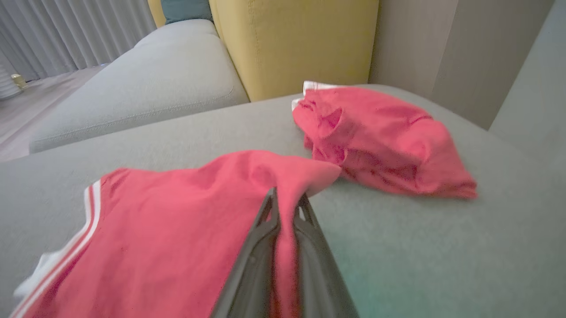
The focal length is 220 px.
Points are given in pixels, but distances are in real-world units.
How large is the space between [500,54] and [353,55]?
27.5 cm

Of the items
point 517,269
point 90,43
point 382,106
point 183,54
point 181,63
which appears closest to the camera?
point 517,269

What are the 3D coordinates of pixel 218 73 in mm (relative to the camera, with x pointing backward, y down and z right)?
(-642, -307, -193)

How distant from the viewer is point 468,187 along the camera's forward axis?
186mm

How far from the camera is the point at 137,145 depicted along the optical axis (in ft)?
0.98

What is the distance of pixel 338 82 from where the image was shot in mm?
528

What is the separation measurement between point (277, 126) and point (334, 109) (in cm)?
12.3

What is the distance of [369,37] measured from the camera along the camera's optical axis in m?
0.48

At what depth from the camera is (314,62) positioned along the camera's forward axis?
482 millimetres

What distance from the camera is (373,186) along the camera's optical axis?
199mm

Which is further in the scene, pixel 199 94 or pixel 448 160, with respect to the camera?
pixel 199 94

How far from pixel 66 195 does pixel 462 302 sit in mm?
364

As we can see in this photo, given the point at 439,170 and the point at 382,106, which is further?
the point at 382,106

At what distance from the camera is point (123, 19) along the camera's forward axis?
106.50 inches

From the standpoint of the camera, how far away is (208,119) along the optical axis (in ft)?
1.12

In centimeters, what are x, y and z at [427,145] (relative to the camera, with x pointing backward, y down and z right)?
(-19.2, -2.8, 12.9)

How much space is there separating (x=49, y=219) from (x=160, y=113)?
37.7 centimetres

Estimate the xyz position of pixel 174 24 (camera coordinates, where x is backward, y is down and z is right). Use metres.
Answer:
(-1.953, -1.398, -0.999)

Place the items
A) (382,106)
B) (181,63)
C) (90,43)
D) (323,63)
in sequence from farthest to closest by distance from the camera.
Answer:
(90,43), (181,63), (323,63), (382,106)

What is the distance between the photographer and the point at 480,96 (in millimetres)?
450

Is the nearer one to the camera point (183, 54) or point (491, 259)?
point (491, 259)

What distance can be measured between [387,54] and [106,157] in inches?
22.19

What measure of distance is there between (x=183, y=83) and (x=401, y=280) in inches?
24.85
